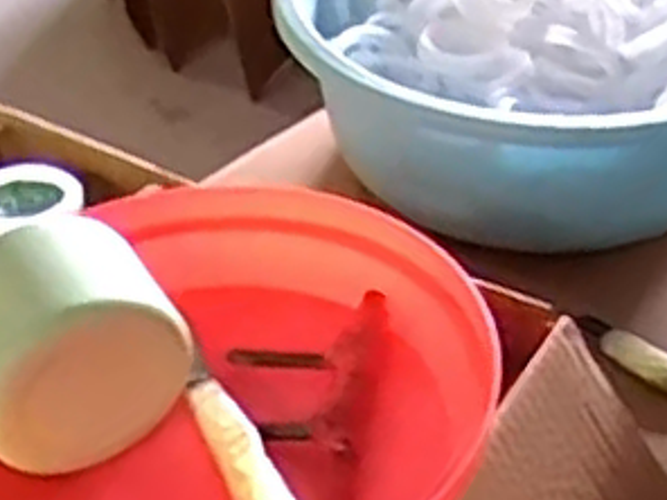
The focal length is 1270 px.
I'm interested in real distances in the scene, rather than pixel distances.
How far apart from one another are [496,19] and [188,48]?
885 millimetres

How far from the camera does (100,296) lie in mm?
498

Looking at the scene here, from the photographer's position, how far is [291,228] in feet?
1.980

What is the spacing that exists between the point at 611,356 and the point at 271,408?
1.053 ft

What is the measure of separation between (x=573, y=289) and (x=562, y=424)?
0.360 meters

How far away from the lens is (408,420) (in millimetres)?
542

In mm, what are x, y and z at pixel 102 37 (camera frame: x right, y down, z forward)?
(-322, -299, 1821)

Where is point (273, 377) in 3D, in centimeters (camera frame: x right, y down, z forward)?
(-2.5, 5.5, 56.0)

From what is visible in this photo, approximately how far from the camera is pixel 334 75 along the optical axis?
82.7 centimetres

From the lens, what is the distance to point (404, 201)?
0.889 metres

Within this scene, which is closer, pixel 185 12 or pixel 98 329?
pixel 98 329

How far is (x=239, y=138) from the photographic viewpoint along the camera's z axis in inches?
63.27

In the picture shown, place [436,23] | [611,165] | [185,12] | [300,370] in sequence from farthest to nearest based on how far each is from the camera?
[185,12] > [436,23] > [611,165] > [300,370]

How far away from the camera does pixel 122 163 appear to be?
2.360ft

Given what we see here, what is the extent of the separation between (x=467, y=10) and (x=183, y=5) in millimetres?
867

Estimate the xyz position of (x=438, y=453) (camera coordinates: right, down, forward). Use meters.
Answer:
(0.043, 0.084, 0.527)

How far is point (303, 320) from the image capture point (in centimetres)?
61.1

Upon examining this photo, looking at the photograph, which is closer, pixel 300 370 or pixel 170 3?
pixel 300 370

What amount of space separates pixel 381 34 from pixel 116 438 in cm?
46.0

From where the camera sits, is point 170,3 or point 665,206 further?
point 170,3

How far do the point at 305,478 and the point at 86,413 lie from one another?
0.088m

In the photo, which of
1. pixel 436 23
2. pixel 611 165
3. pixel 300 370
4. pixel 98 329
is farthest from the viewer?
pixel 436 23

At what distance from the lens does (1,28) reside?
186.0cm
